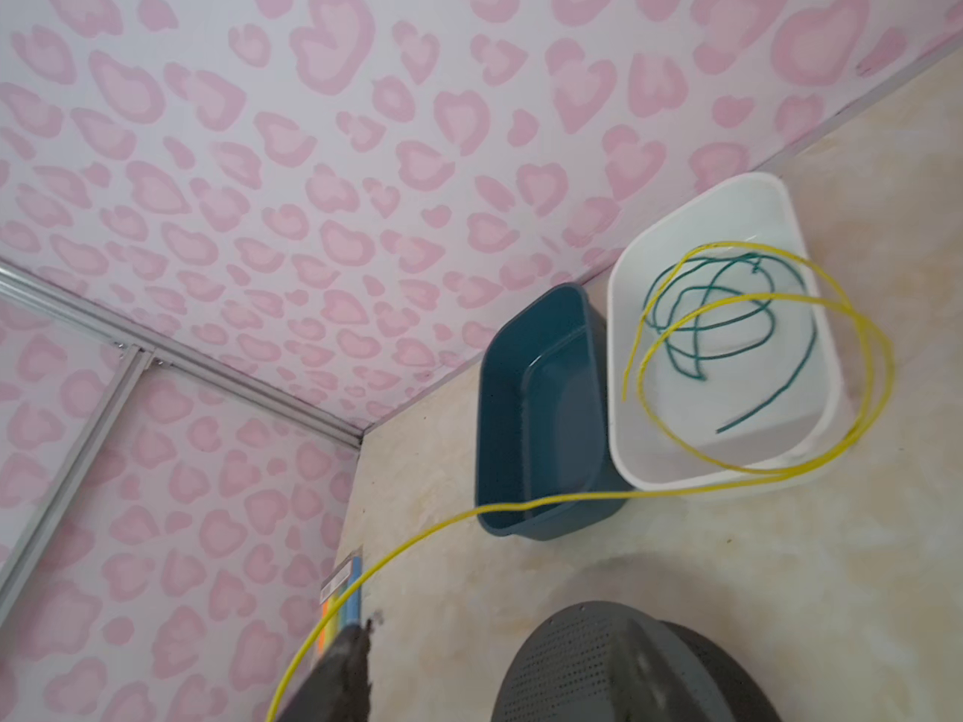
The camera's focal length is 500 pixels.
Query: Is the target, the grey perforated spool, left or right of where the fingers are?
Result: Right
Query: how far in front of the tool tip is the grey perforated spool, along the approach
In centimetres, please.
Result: 15 cm
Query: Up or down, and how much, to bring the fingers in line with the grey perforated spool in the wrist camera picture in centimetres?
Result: Down 26 cm
